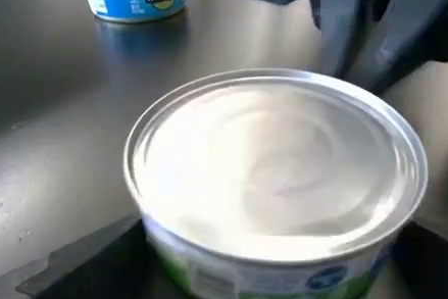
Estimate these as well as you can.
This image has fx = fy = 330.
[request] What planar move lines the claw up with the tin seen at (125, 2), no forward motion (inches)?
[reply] left: 3.9 inches; up: 3.5 inches
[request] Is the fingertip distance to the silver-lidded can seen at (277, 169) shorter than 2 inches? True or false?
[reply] true
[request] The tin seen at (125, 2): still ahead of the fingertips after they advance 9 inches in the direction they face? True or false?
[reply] false
